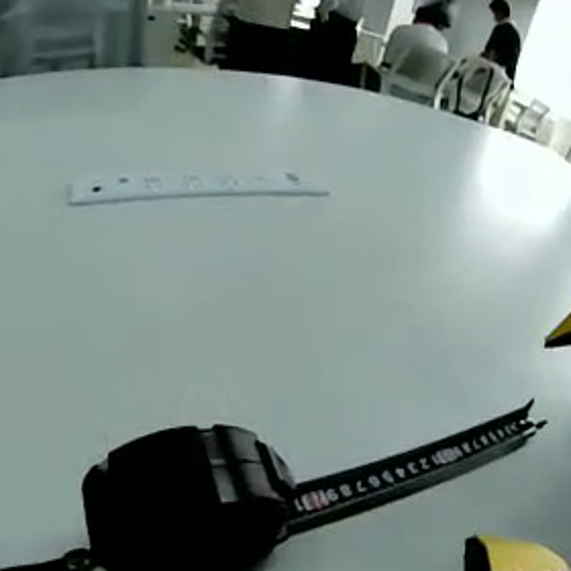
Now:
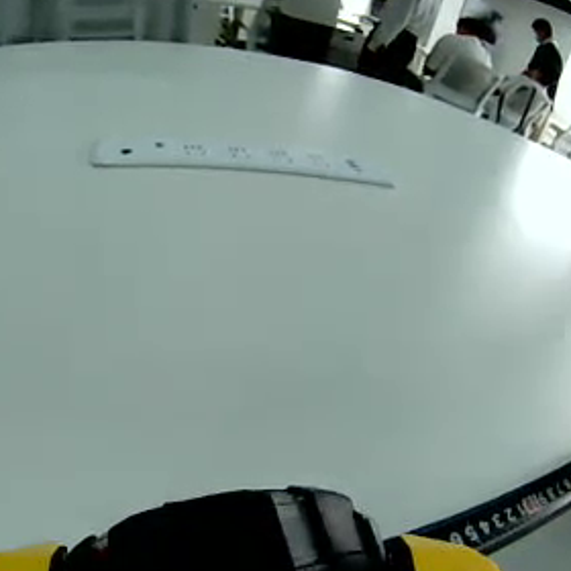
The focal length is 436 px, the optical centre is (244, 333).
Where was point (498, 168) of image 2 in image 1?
[443, 160]
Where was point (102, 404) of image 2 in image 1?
[99, 397]
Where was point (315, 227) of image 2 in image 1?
[260, 241]
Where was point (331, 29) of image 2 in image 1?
[286, 31]
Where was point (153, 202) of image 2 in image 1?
[124, 233]
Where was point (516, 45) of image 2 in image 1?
[473, 27]
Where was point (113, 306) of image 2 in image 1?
[100, 323]
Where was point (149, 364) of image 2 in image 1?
[131, 364]
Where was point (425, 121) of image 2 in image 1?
[371, 122]
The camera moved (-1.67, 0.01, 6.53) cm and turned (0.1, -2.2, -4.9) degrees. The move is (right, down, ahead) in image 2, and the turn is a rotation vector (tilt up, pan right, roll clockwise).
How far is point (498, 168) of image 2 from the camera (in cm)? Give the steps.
In image 1: (443, 160)
Lens distortion: too large to triangulate
Estimated depth ≈ 59.2 cm
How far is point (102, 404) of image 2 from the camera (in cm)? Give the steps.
In image 1: (99, 397)
Lens distortion: too large to triangulate
Estimated depth ≈ 18.1 cm
